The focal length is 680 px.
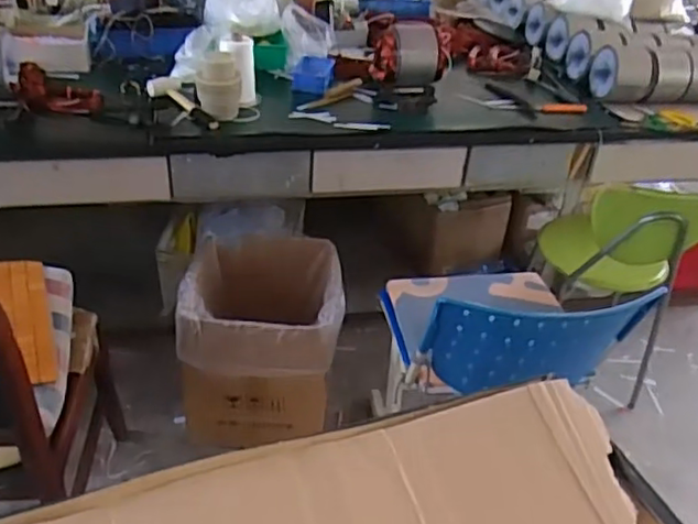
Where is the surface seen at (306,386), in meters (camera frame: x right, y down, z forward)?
(-0.105, 0.309, 1.690)

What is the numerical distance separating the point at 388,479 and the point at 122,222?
1.477 m

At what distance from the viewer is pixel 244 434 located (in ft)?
5.735

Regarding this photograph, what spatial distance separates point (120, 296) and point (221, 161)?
603 mm

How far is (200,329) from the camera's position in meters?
1.562

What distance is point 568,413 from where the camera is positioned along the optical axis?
85.5cm

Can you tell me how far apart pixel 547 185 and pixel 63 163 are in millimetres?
1368

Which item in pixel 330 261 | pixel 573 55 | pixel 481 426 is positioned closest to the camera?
pixel 481 426

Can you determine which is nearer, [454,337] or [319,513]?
[319,513]

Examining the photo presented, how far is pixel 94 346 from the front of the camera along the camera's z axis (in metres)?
1.475

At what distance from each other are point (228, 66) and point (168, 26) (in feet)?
1.587

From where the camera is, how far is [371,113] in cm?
192.5

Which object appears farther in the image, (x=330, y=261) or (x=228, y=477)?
(x=330, y=261)

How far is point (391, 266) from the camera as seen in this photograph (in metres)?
2.571

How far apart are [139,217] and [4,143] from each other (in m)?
0.488

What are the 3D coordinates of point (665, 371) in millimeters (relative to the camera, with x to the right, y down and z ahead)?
(1029, 356, 2221)

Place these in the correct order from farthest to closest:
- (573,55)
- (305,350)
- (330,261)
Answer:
(573,55)
(330,261)
(305,350)

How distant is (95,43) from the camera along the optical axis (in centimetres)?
200.4

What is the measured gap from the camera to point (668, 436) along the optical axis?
2030mm

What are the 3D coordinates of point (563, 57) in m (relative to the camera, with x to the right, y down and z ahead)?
(0.705, -0.672, 2.248)

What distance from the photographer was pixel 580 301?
2363 mm

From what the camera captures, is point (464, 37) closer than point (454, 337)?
No

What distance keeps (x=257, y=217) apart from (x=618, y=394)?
4.144 feet
